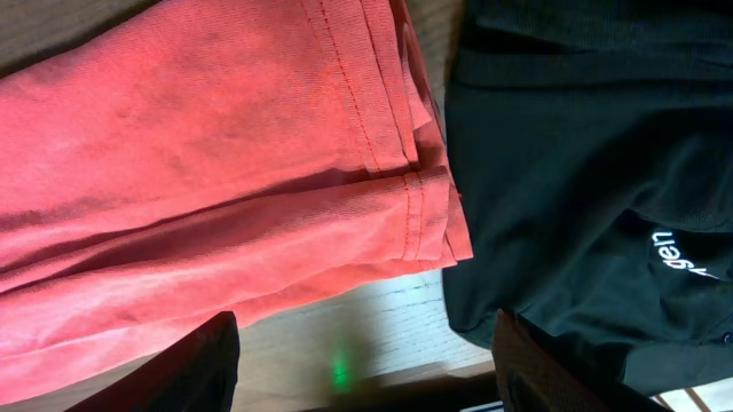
- keeping the gripper still, which horizontal direction in the frame should the black garment seen at column 589, row 108 go to line up with it?
- Left
- Which sideways direction should the gripper take to stay clear of the small white logo seen at column 662, row 238?
- Left
- Compared to the small white logo seen at column 662, row 238, is the black garment seen at column 589, row 108 down or up on screen?
- Up
- With a forward move of 5.1 inches, do the fingertips end up beyond where they'd be level with the black garment seen at column 589, row 108?
- Yes
- Quick check: if the gripper pushes 5 inches straight ahead, do the fingertips go beyond the small white logo seen at column 662, row 238?
- Yes
